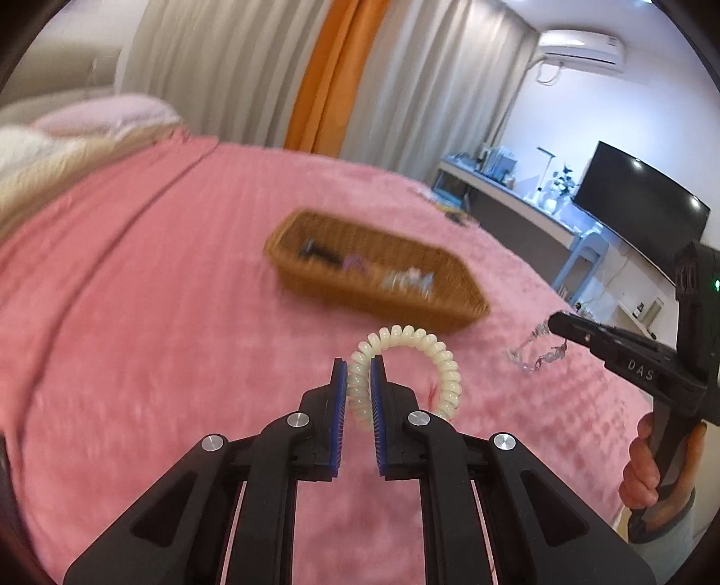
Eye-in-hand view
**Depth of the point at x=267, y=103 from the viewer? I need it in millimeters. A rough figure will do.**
1446 mm

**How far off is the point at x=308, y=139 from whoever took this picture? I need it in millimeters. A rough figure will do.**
1710 mm

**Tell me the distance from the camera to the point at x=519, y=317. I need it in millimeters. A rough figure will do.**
476 mm

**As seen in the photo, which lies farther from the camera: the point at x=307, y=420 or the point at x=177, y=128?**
the point at x=177, y=128

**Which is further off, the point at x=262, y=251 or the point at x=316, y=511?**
the point at x=262, y=251

